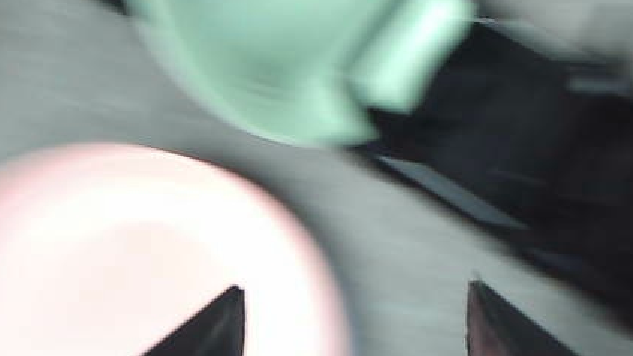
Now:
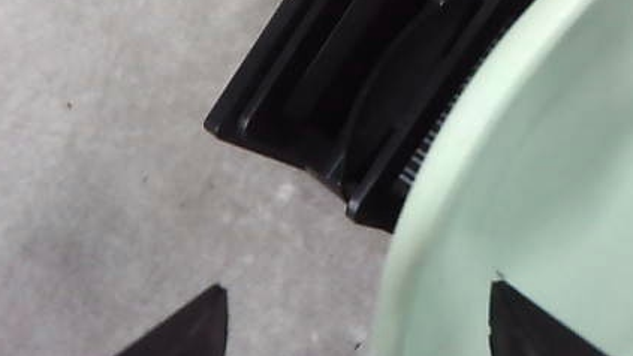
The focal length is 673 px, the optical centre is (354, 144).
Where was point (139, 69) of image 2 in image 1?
out of view
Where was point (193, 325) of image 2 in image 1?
on the gripper
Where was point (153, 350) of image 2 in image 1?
on the gripper
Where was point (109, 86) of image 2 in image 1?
out of view
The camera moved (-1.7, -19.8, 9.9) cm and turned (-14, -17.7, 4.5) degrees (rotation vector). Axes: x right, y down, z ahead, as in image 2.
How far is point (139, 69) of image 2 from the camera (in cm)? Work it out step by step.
In image 1: out of view, so can't triangulate
Estimated depth ≈ 37.2 cm
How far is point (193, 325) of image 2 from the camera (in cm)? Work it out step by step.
In image 1: it moves with the camera, so can't triangulate
Estimated depth ≈ 10.4 cm
